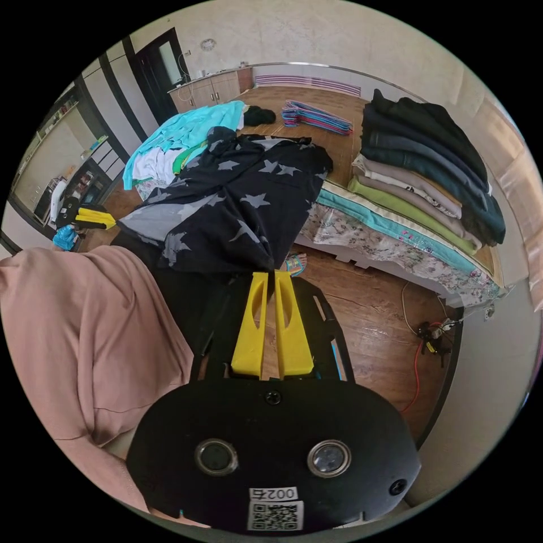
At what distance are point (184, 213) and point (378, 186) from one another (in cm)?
62.1

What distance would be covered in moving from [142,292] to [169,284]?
0.063 m

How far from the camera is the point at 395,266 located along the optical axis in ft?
2.589

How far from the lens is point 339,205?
0.514 meters

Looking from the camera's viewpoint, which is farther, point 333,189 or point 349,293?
point 349,293

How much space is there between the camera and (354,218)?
53.6 cm

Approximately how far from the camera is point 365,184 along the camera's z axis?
16.97 inches

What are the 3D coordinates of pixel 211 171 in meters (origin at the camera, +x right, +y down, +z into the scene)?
(-0.237, -0.390, 0.505)

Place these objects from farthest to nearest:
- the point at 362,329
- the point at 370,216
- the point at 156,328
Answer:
the point at 362,329 → the point at 370,216 → the point at 156,328

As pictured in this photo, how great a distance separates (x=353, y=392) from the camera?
0.143 ft

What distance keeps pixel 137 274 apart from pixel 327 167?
2.164 feet

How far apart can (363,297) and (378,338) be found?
300 mm

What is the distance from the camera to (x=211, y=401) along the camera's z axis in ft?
0.136

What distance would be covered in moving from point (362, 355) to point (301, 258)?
763 millimetres

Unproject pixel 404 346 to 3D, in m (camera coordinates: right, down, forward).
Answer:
(0.940, 0.526, 0.829)

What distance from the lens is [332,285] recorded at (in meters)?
1.005

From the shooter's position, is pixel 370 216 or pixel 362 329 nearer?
pixel 370 216

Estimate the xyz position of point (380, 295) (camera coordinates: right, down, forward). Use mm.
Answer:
(751, 157, 956)

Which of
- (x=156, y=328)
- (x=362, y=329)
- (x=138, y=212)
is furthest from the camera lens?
(x=362, y=329)

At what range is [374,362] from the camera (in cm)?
82.5

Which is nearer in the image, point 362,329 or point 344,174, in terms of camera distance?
point 344,174

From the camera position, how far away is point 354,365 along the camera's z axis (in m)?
0.826

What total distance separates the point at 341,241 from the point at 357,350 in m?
0.702
